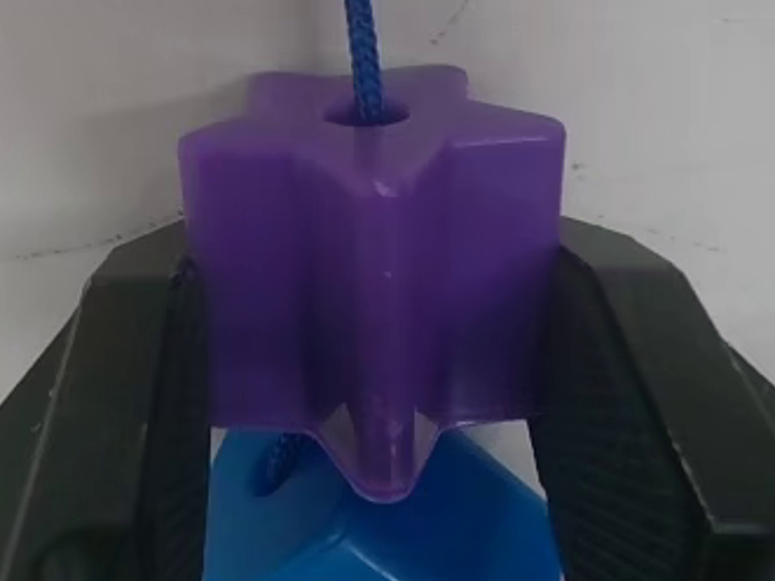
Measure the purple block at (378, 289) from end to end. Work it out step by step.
Physical span ≈ 3.3 cm
Edges: (371, 127), (388, 499)
Span in pixels = √((388 - 371)² + (499 - 127)²) = 372 px
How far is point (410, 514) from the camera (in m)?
0.095
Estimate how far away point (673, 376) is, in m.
0.066
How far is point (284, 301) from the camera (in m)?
0.085
